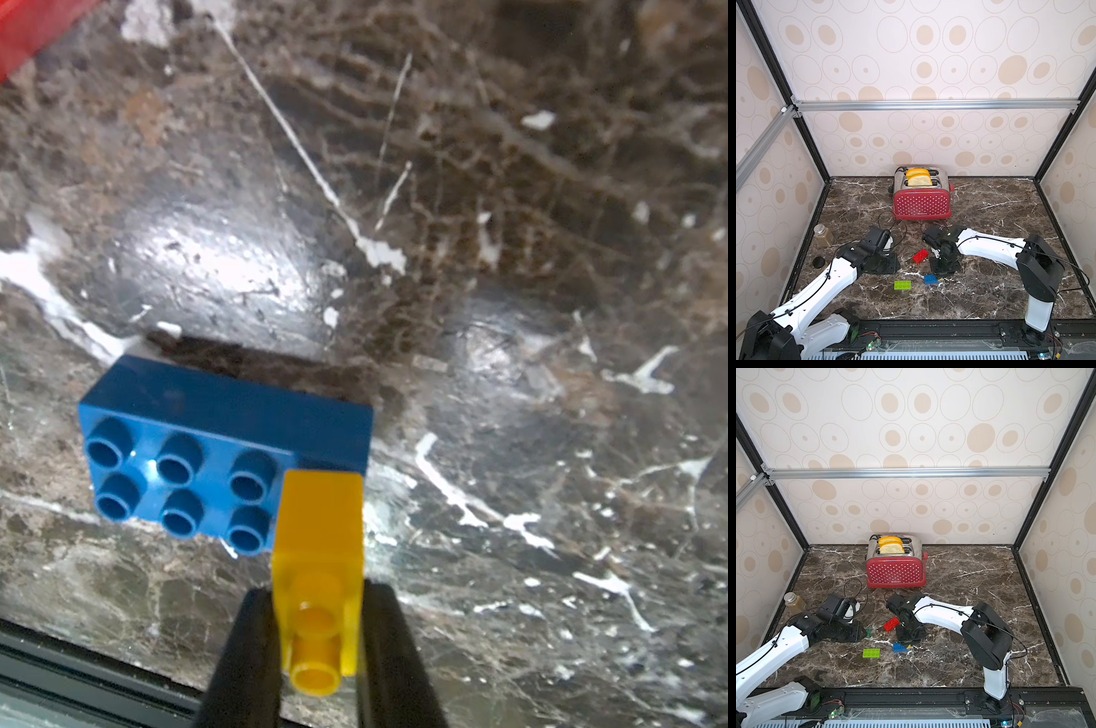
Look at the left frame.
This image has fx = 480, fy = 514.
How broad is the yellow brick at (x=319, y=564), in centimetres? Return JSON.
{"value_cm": 1.6}

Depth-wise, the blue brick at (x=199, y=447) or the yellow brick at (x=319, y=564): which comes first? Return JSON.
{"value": "yellow brick"}

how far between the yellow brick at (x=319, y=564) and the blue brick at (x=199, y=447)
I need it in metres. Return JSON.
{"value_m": 0.037}

